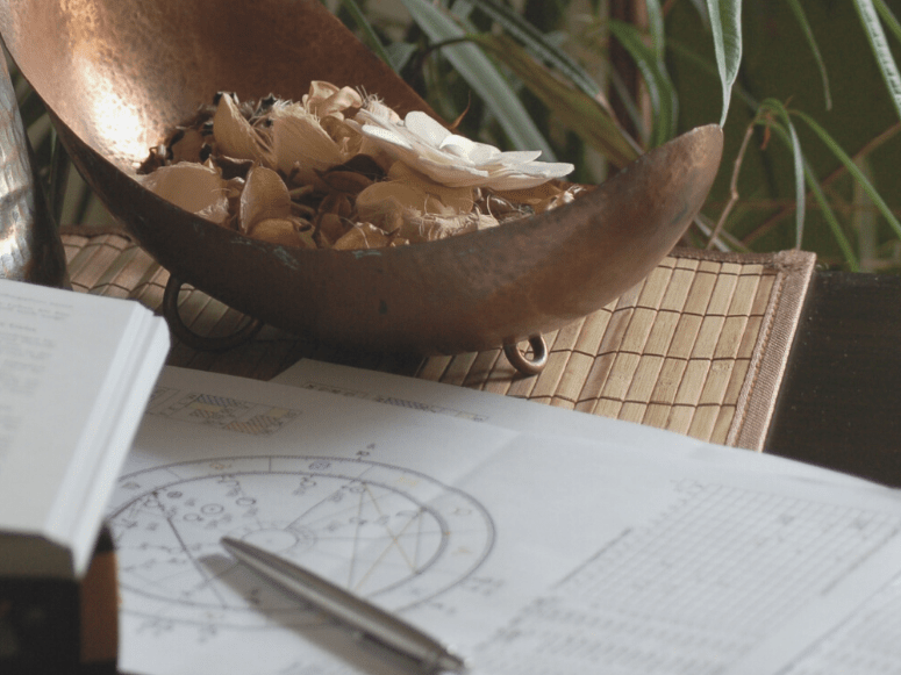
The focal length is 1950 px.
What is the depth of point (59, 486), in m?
0.687
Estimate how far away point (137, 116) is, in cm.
111.0
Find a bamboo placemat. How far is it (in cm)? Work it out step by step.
Position in the image: (594, 358)
Endpoints: (73, 286), (782, 358)
Span in the image = sqrt((782 - 73)^2 + (358 - 286)^2) = 713 px
True span ≈ 36.2 cm
Depth = focal length * true span / span in the image = 1950 * 36.2 / 713 = 99.0 cm
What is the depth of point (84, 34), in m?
1.093
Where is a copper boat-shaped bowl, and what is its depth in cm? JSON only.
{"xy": [251, 29], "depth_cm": 114.2}
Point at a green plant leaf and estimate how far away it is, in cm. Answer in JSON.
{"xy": [879, 52], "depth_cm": 104.8}
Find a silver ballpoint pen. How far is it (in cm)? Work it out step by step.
Position in the image: (350, 609)
Endpoints: (220, 540), (464, 674)
Span in the image = sqrt((464 - 220)^2 + (674 - 540)^2) = 278 px
True span ≈ 10.3 cm
Depth = focal length * true span / span in the image = 1950 * 10.3 / 278 = 72.2 cm
